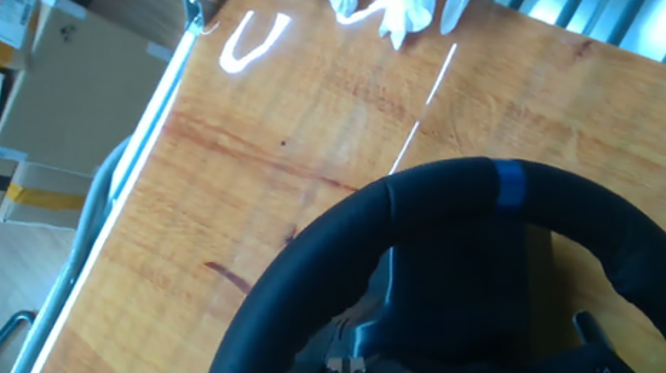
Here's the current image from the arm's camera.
1. I'd like the distance from the camera to the spot at (x=133, y=81). In millimeters, please. A rough figure will do. Tell me briefly.
Estimated at 1707 mm.
2. What's the range from the camera to the spot at (x=499, y=19) in millimeters? A rough figure will do. Tell me briefly.
Depth: 486 mm.
3. Could you check if the spot at (x=348, y=32) is closer to the camera than 300 mm? (Y/N)
N
4. what is the distance from camera to the spot at (x=46, y=41) minus the distance to the spot at (x=56, y=325)
In millimeters, please. A rough figure will do. Tell me briefly.
That's about 823 mm.
5. Is the separation between the spot at (x=90, y=363) and the camera under 1000 mm? (Y/N)
Y
6. please estimate depth for the spot at (x=327, y=73)
In millimeters, please. A rough figure will do. Tell me briefly.
Approximately 556 mm.
